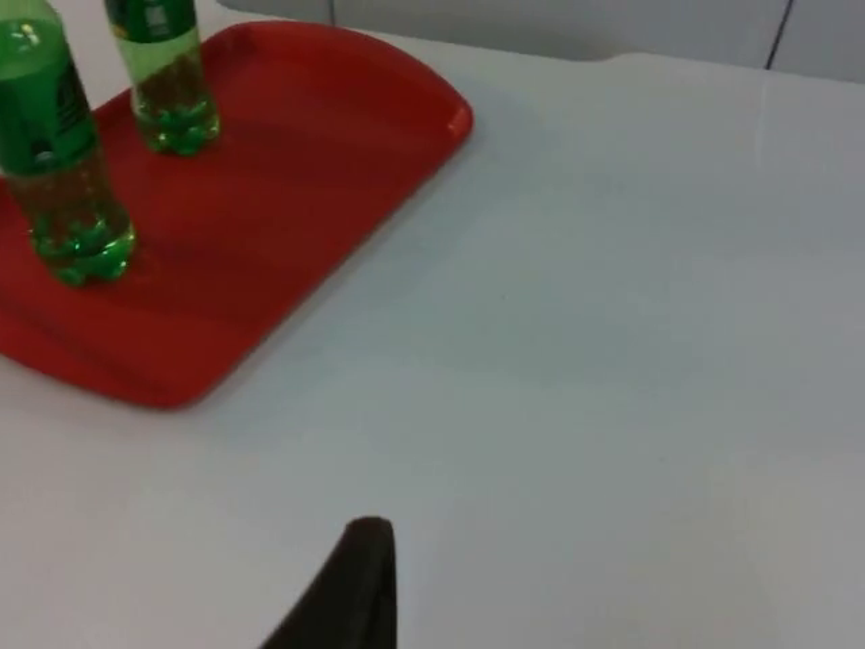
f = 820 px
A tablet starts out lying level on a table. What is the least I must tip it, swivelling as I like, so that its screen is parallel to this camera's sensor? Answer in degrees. 42
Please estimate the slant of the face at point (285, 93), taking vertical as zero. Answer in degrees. 90
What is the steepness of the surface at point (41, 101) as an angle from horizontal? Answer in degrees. 87
